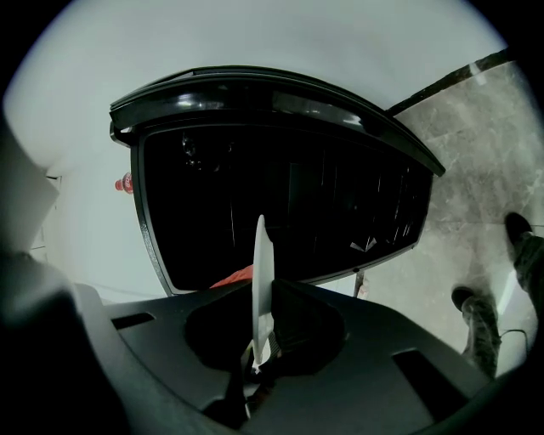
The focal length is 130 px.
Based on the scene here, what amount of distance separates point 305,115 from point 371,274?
109.0 centimetres

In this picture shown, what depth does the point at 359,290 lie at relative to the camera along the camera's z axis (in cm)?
80.9

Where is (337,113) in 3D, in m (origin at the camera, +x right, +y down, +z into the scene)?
(0.099, -0.155, 0.151)

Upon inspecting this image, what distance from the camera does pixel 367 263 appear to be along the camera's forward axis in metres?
0.336

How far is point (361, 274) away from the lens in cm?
82.8

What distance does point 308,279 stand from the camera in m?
0.289

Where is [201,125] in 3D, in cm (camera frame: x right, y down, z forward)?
(-10.8, -13.9, 15.8)

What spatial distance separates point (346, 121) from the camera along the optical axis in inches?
6.38

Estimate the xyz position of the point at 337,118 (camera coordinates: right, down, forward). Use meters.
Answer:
(0.100, -0.150, 0.158)

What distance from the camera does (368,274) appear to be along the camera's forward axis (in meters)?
0.794

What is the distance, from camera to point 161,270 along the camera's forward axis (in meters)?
0.209

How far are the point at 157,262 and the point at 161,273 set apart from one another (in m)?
0.029

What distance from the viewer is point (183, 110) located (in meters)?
0.120

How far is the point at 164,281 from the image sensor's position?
21.5 centimetres
